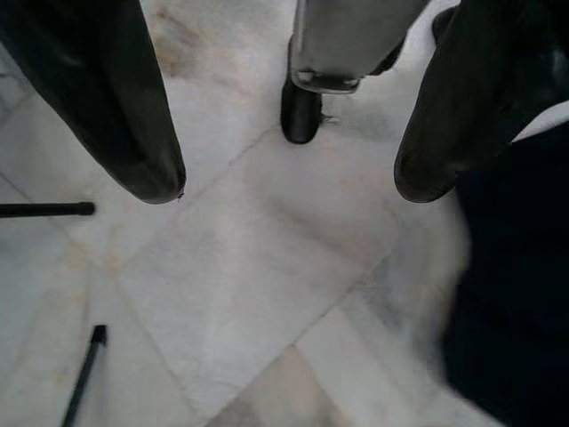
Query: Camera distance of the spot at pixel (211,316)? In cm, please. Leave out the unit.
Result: 64.2
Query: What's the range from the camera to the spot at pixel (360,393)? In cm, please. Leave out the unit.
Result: 67.1
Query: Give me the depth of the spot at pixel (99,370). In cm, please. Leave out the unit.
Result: 63.3
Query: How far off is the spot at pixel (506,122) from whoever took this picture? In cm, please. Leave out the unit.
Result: 6.9
